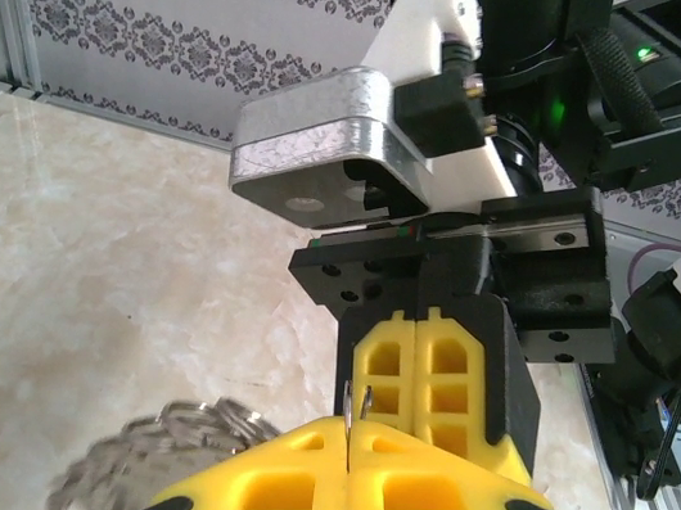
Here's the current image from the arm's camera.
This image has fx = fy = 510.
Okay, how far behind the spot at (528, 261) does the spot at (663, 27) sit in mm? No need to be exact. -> 54 mm
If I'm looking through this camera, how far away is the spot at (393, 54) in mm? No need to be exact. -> 114 mm
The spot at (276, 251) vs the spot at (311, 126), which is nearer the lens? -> the spot at (311, 126)
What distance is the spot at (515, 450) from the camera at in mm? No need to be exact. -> 123 mm
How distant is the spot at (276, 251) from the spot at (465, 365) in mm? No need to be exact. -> 422 mm
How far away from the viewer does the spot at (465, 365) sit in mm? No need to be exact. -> 136 mm
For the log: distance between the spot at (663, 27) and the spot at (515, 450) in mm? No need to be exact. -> 196 mm
